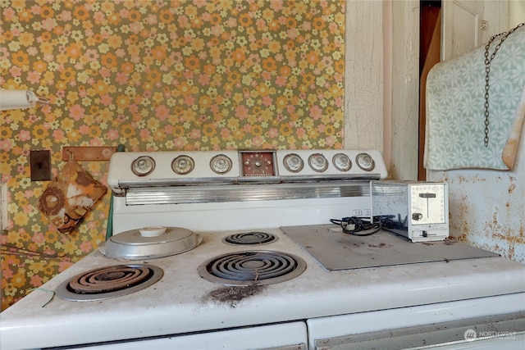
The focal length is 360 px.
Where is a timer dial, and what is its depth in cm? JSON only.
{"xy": [257, 164], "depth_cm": 118.9}
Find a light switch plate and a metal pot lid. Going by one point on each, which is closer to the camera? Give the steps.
Light switch plate: pixel (40, 165), depth ≈ 120.6 cm
Metal pot lid: pixel (149, 243), depth ≈ 89.1 cm
Depths: 89.1 < 120.6
Closer: metal pot lid
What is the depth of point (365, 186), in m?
1.240
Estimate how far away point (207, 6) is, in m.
1.295
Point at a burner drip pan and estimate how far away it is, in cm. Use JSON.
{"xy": [109, 282], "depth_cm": 71.9}
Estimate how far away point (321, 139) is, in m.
1.371
